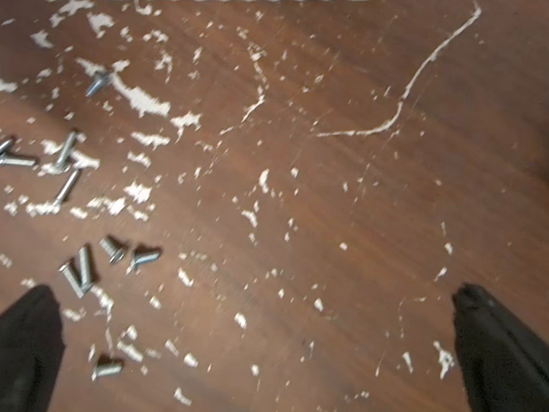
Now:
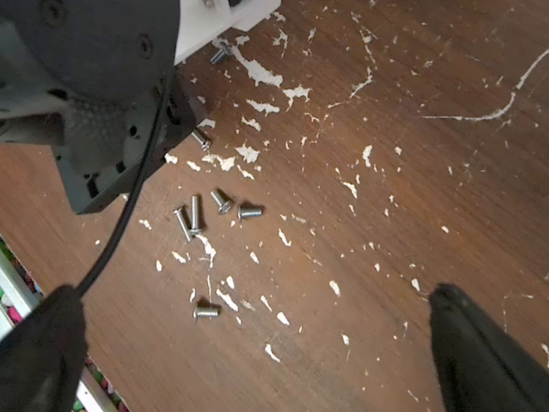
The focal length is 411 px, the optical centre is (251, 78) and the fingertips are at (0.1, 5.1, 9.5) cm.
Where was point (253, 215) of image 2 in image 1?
[149, 259]
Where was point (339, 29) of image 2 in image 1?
[226, 46]
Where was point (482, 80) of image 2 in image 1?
[371, 92]
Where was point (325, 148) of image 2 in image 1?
[220, 177]
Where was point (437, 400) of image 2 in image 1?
[346, 409]
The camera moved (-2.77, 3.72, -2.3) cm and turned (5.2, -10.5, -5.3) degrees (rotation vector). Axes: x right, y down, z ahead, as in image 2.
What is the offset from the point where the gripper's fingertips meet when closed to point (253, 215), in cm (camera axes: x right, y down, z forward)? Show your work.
Match in image 1: (149, 259)
Lens distortion: small
Corrected for the turn = (149, 259) rotated by (-5.2, 10.5, 5.3) degrees = (206, 292)
Disparity in y = 292 - 215 = 77 px
Pixels from centre = 292 - 78 = 214 px
Depth = (focal length * move down - pixels from centre * move ahead) / disparity = (411 * 3.72 - 214 * (-2.3)) / 77 = (1528.92 - (-492.2)) / 77 = 2021.12 / 77 = 26.2 cm
Right of the camera: about 0.1 cm
Down from the camera: about 8.1 cm
From the fingertips = (right, down, depth) - fingertips = (0.1, 8.1, 26.2) - (0.1, 5.1, 9.5) = (0.0, 3.0, 16.7) cm
Would closing now pinch that exact spot? no
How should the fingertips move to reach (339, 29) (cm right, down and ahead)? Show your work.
Match in image 1: (226, 46)
Lens distortion: small
Corrected for the turn = (226, 46) rotated by (-5.2, 10.5, 5.3) degrees = (303, 85)
Disparity in y = 85 - 29 = 56 px
Pixels from centre = 85 - 78 = 7 px
Depth = (focal length * move down - pixels from centre * move ahead) / disparity = (411 * 3.72 - 7 * (-2.3)) / 56 = (1528.92 - (-16.1)) / 56 = 1545.02 / 56 = 27.6 cm
Right of the camera: about 5.9 cm
Down from the camera: about -3.1 cm
From the fingertips = (right, down, depth) - fingertips = (5.9, -3.1, 27.6) - (0.1, 5.1, 9.5) = (5.8, -8.2, 18.1) cm
Would closing now pinch that exact spot? no
